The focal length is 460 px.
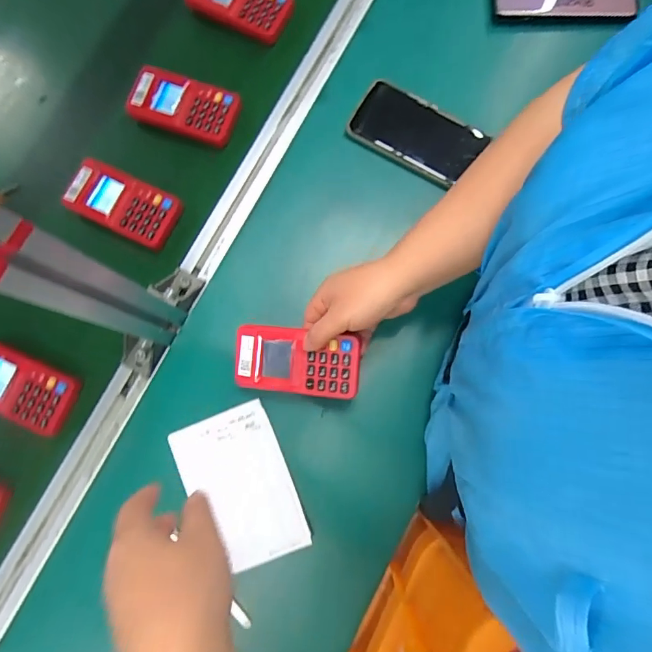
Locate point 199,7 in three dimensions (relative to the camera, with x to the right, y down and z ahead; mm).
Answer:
(-152, -382, 553)

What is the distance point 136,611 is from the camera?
21.5 centimetres

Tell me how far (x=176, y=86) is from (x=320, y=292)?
1.024 ft

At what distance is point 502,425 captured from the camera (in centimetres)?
23.8

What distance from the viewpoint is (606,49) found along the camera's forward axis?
0.980ft

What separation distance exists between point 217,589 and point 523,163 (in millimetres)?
341

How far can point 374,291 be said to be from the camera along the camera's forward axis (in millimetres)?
382

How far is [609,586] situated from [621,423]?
59 millimetres

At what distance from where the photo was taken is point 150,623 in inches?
8.37

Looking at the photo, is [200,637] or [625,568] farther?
[200,637]

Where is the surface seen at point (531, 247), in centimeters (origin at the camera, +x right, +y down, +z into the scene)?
(10.5, -4.0, 23.4)

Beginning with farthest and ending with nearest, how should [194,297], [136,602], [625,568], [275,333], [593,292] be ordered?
[194,297] > [275,333] > [136,602] > [593,292] > [625,568]

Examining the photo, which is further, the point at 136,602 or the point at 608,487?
the point at 136,602

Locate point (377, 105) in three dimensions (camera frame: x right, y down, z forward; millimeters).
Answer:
(61, -261, 545)

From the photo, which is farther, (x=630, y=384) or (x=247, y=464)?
(x=247, y=464)

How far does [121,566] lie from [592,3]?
2.268 ft

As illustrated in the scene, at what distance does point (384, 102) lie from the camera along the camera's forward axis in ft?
1.79

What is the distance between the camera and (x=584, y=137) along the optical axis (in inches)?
9.03

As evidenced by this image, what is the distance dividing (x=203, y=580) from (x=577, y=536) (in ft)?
0.58

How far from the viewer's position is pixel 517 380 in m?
0.23

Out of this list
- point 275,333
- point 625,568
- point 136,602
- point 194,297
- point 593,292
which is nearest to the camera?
point 625,568

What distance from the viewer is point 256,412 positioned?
1.543 ft

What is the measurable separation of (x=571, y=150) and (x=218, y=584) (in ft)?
0.94
